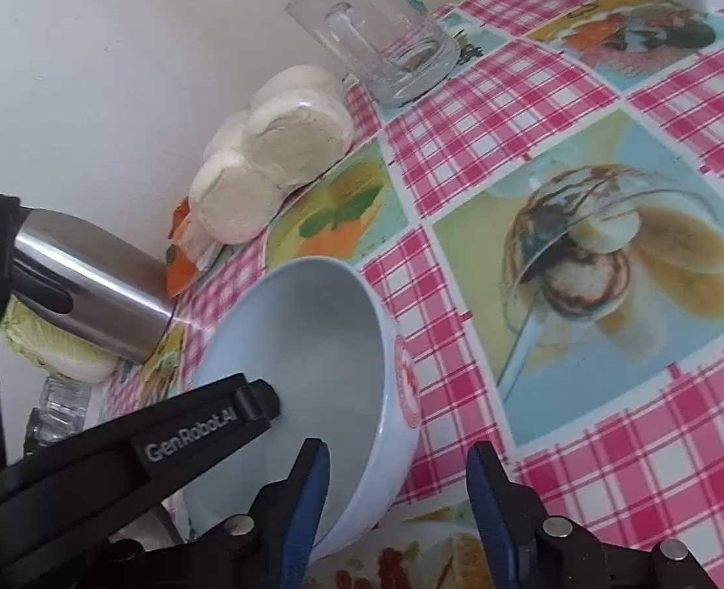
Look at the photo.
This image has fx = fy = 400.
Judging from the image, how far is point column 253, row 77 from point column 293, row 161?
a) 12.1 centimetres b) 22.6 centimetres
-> b
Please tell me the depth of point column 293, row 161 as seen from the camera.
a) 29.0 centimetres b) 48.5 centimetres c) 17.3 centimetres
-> a
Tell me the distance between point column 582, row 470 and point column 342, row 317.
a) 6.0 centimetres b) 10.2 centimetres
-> b
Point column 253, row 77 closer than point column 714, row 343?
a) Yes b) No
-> b
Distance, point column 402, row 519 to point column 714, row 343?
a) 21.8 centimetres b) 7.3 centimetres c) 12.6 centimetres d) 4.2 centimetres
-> c
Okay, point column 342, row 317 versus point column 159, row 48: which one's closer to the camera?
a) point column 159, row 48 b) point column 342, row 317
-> b
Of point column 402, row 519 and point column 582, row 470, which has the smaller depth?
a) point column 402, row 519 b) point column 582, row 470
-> b
